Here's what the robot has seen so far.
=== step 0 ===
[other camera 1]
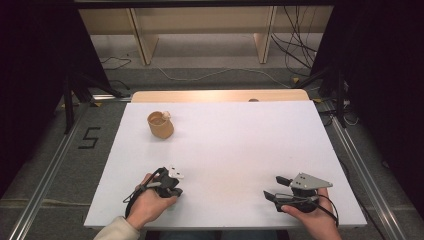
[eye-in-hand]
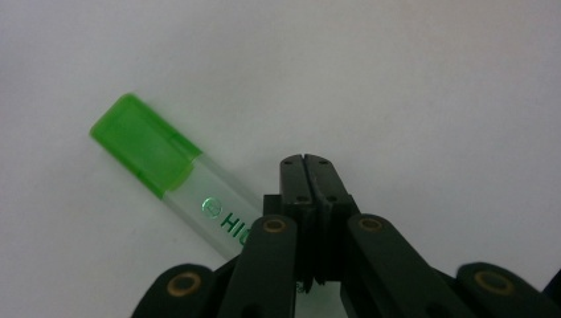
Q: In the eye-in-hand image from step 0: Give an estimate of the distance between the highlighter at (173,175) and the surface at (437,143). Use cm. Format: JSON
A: {"estimate_cm": 11.5}
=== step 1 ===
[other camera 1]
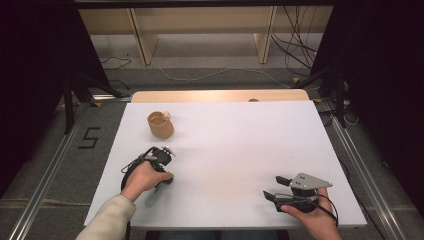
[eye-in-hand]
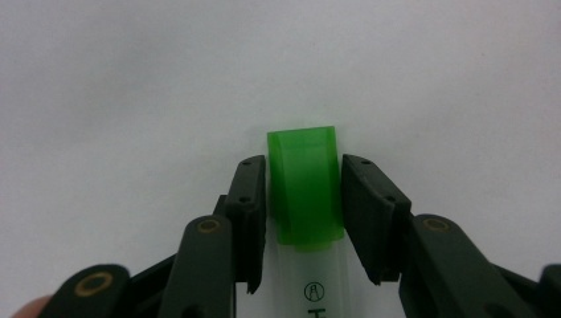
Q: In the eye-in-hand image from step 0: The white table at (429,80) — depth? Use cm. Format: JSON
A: {"estimate_cm": 13.1}
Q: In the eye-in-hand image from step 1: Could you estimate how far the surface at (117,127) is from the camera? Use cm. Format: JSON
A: {"estimate_cm": 11.0}
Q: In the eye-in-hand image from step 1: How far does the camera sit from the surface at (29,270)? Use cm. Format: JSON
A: {"estimate_cm": 11.4}
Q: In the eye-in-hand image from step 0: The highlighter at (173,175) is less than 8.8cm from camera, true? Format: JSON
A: {"estimate": false}
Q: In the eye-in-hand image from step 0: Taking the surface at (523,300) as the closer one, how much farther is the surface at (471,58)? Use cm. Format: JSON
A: {"estimate_cm": 8.2}
